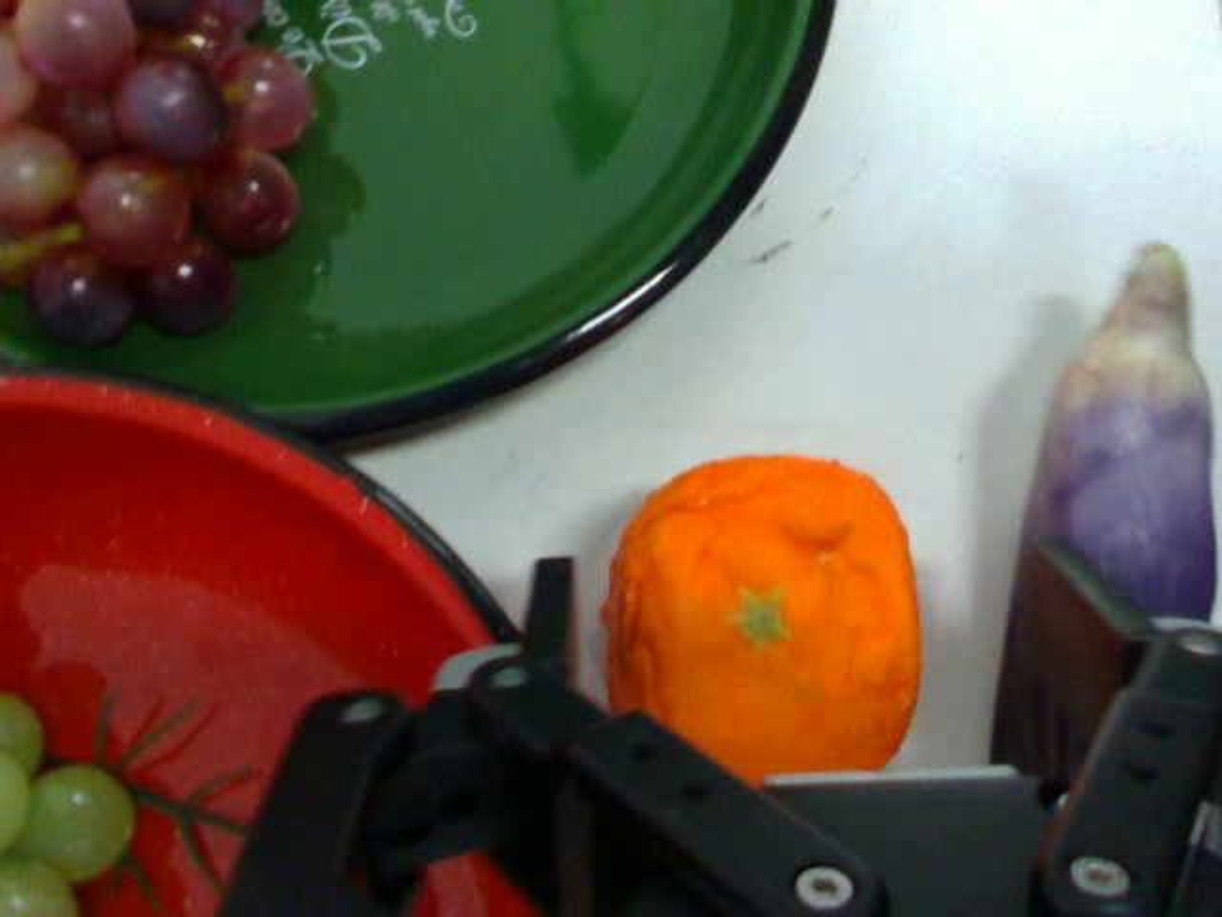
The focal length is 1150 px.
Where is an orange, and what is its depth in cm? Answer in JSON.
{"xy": [764, 574], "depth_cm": 20.5}
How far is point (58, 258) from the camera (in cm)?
23.4
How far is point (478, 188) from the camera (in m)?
0.268
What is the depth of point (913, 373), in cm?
26.4
